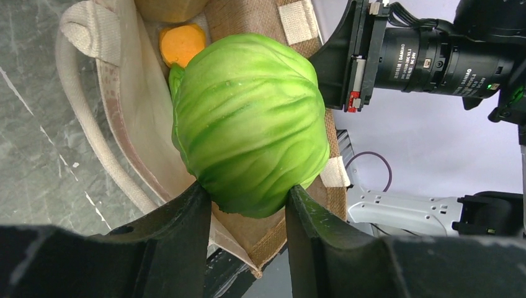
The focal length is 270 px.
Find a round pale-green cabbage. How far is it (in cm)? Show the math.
Location: (249, 136)
Edges: (211, 44), (288, 191)
Size in pixels = sqrt((288 - 211)**2 + (191 - 44)**2) = 166 px
Physical size ~ 7.6 cm
Distance = focal length * physical size / size in pixels = 270 * 7.6 / 166 = 12.4 cm
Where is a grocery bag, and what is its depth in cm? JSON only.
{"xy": [103, 30], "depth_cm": 18.8}
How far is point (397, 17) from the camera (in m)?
0.242
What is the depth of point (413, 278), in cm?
3.3
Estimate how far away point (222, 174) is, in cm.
12.0
